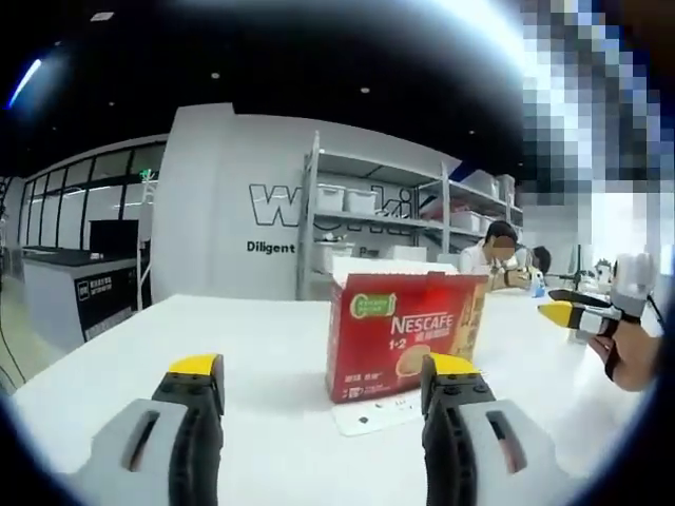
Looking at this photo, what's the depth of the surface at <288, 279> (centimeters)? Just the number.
239.8

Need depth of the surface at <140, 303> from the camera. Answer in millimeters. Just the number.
1469

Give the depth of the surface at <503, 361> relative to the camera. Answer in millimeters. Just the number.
287

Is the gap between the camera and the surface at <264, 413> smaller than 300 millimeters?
Yes

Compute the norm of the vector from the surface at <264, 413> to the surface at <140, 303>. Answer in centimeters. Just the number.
211.5

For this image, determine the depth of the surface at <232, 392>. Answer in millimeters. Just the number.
231

